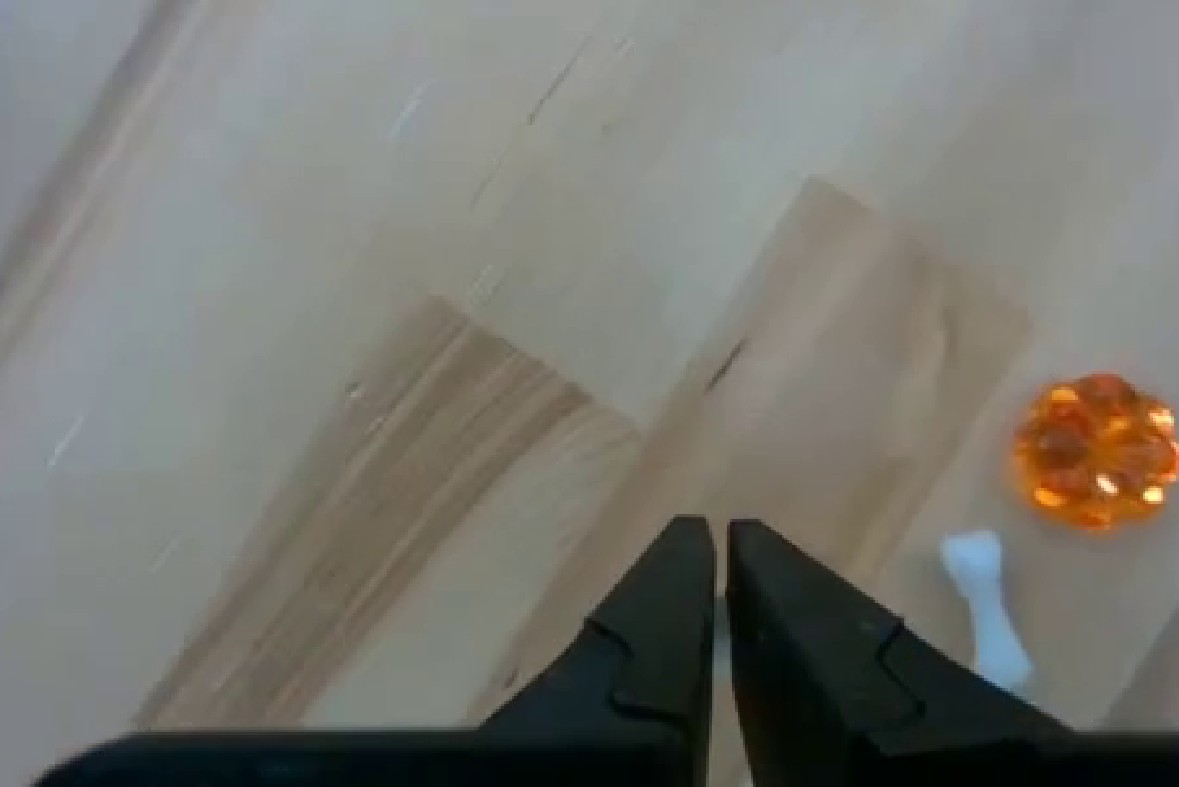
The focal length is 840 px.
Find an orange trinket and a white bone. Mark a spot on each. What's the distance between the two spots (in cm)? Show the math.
Orange trinket: pixel (1099, 453), depth ≈ 12.5 cm
White bone: pixel (1008, 661), depth ≈ 13.2 cm
Difference across the image ≈ 3.5 cm
Depth difference = 13.2 - 12.5 = 0.7 cm
Straight-line distance = sqrt(difference across the image^2 + depth difference^2) = sqrt(3.5^2 + 0.7^2) = 3.6 cm
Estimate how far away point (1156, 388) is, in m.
0.132
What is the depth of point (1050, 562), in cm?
13.3
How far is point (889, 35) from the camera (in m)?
0.131
